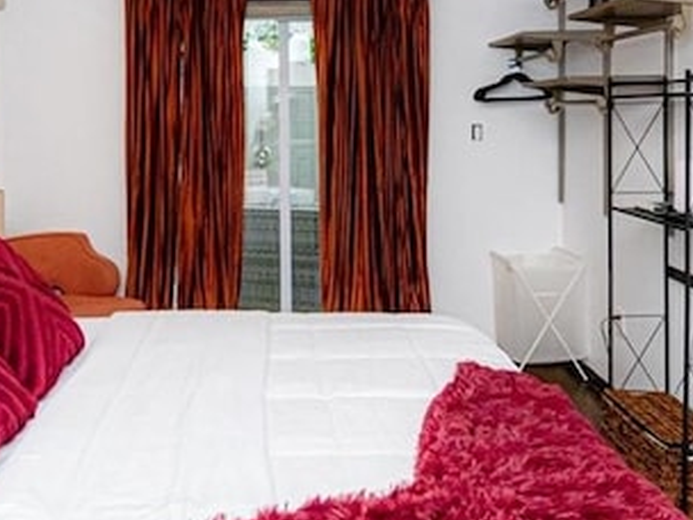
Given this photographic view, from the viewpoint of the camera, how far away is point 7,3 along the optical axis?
12.8 ft

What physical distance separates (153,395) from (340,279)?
7.19ft

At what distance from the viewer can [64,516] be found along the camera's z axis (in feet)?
4.68

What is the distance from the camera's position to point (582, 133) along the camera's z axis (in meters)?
4.01

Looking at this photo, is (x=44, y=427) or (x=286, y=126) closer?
(x=44, y=427)

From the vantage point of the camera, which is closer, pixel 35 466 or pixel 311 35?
pixel 35 466

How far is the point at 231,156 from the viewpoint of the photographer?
3973 millimetres

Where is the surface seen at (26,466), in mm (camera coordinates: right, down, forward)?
(-677, 428, 1609)

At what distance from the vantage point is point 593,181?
12.8 feet

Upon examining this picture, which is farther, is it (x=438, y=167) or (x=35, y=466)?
(x=438, y=167)

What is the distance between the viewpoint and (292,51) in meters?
4.14

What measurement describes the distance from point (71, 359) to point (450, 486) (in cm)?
130

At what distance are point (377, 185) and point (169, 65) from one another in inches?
51.1

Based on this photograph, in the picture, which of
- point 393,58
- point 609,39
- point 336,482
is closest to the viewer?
point 336,482

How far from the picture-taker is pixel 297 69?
4.15 metres

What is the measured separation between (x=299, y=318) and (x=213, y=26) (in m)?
1.89

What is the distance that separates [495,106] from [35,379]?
3025 mm

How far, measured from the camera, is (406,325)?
266 cm

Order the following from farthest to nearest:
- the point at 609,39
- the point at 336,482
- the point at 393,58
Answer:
the point at 393,58, the point at 609,39, the point at 336,482

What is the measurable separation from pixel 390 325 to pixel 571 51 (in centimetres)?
223

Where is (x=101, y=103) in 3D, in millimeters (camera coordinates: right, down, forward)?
(-1368, -879, 4035)

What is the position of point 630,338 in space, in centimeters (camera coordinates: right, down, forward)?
(139, 37, 371)

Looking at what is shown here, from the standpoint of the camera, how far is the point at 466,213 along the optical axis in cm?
428
